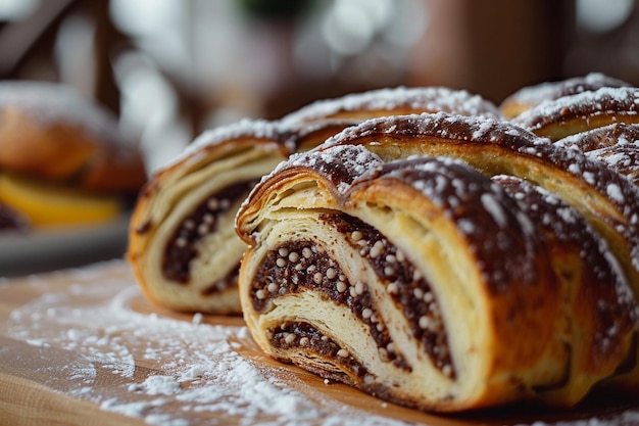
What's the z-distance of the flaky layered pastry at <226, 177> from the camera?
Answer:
Approx. 43.7 cm.
